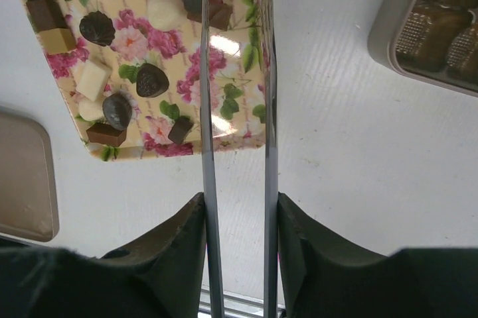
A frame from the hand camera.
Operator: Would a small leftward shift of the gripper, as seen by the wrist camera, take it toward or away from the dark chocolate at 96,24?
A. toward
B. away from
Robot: A. toward
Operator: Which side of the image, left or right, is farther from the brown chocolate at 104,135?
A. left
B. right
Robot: B. right
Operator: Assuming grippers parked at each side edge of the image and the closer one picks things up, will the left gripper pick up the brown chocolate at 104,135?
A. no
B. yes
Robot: B. yes
